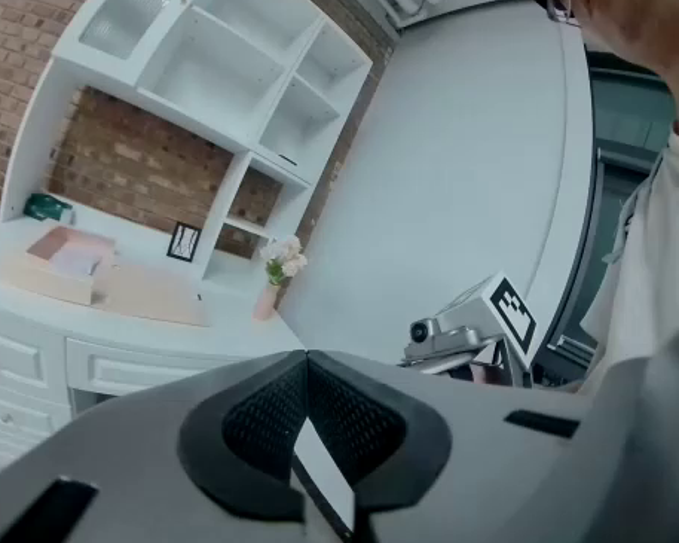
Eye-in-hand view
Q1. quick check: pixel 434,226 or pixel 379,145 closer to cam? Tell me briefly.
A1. Pixel 434,226, I think.

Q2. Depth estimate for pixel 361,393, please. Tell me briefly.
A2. 3.0 inches or so.

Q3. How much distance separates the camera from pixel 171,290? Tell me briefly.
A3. Roughly 22.1 inches.

